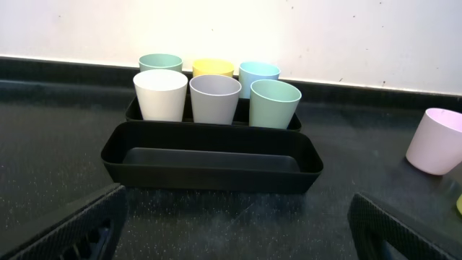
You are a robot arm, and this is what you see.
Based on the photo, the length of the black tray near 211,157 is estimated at 270 mm.
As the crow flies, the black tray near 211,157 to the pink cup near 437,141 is 349 mm.
